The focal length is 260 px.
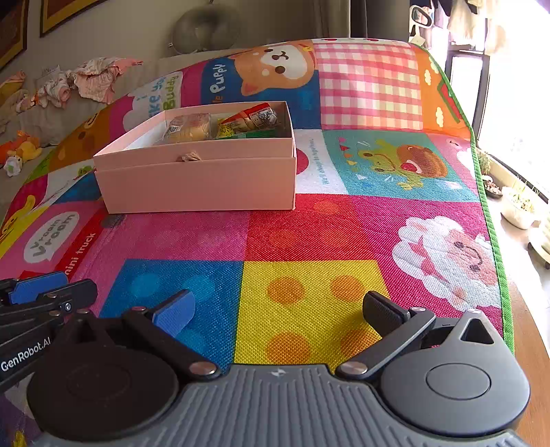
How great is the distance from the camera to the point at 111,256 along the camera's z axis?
7.30 inches

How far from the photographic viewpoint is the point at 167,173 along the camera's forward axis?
0.210m

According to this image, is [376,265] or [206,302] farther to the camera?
[376,265]

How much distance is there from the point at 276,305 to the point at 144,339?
0.099 meters

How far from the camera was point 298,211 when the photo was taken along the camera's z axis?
9.40 inches

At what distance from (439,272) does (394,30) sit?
1.018 metres

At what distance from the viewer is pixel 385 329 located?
10.2cm

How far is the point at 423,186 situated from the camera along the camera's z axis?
289 mm

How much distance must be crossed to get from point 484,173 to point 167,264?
226.6 cm

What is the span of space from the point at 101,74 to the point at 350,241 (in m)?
1.309

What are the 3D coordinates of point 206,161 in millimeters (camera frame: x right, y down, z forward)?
(-61, -60, 205)

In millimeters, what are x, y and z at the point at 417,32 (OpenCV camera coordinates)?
(764, -1095, 925)

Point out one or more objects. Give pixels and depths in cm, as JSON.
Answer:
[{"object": "wrapped bread bun", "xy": [187, 129], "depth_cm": 29.3}]

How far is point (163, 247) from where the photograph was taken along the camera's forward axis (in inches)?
7.72

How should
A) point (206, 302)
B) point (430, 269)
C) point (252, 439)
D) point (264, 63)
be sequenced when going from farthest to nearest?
point (264, 63) > point (430, 269) > point (206, 302) > point (252, 439)

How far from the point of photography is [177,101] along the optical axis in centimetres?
38.4

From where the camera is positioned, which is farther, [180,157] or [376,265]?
[180,157]

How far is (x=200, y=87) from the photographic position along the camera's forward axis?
14.88 inches
